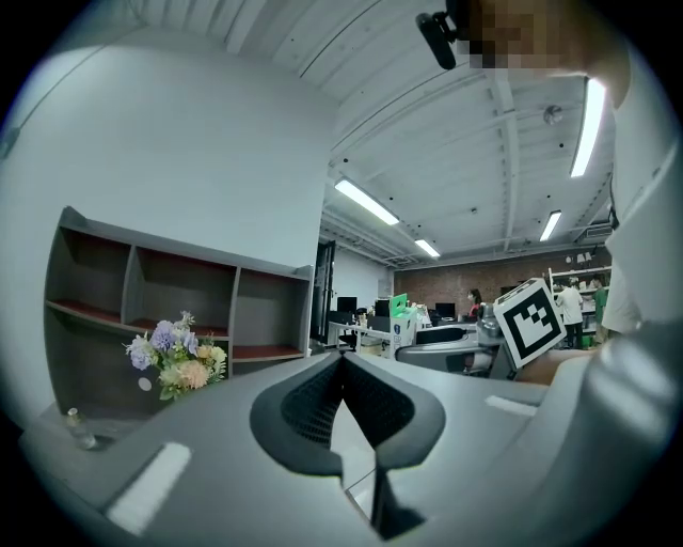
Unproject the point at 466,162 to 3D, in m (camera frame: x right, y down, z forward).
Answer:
(1.532, -1.329, 1.415)

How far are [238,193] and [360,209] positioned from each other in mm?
2405

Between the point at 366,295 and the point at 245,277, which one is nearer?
the point at 245,277

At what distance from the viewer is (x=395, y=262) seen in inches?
190.61

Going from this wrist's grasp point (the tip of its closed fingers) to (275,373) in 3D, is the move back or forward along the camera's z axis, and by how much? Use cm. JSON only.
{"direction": "back", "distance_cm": 3.5}

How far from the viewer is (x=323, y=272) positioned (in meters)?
3.46

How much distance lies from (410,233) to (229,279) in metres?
3.50

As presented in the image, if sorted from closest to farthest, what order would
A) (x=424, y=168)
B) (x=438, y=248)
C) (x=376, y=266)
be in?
(x=424, y=168) → (x=438, y=248) → (x=376, y=266)

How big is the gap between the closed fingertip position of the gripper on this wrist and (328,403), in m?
0.04

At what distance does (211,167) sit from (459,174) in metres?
2.52

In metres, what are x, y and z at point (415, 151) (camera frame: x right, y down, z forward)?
(0.850, -1.367, 1.455)

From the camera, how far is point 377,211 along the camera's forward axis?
2023 mm

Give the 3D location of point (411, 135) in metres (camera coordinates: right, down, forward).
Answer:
(0.734, -1.416, 1.273)

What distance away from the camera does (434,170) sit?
1665mm

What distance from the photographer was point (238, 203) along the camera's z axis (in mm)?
533

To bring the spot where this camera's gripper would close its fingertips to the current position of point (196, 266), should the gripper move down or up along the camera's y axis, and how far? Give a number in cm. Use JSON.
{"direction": "up", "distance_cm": 7.4}

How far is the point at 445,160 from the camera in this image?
4.863ft

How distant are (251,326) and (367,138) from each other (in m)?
1.94

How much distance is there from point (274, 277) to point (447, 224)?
3.48m

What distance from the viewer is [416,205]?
8.034ft

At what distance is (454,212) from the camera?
7.892 feet

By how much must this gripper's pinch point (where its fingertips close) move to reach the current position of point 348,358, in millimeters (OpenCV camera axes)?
(-2, 2, -13)

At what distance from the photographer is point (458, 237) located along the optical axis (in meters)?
3.26

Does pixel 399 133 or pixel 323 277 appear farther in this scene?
pixel 323 277

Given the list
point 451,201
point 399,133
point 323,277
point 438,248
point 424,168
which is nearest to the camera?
point 399,133

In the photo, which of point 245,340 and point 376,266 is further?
point 376,266

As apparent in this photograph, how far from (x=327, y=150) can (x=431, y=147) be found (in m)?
1.32
